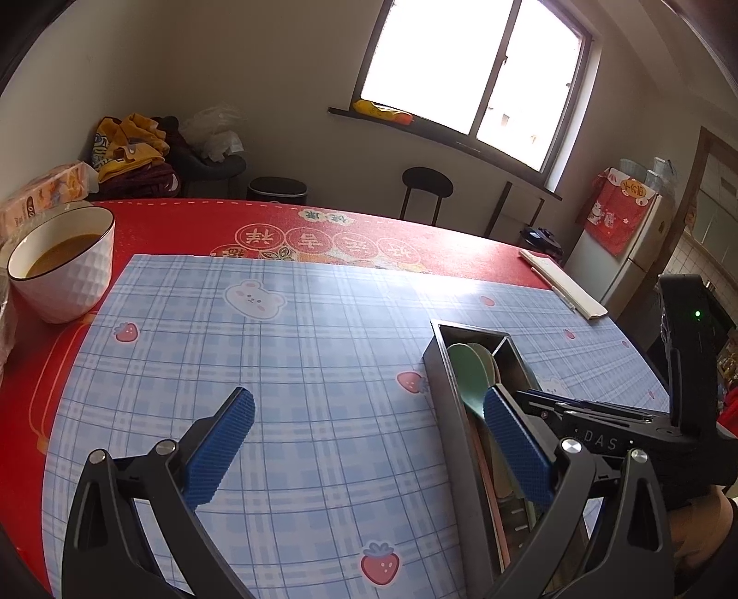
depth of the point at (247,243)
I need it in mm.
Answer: 356mm
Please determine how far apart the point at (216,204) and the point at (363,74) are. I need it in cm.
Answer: 98.1cm
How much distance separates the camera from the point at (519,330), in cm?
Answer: 36.8cm
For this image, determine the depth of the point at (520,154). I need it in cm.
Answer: 142.4cm
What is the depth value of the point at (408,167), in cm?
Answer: 119.4cm
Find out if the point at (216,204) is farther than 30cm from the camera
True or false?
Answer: true
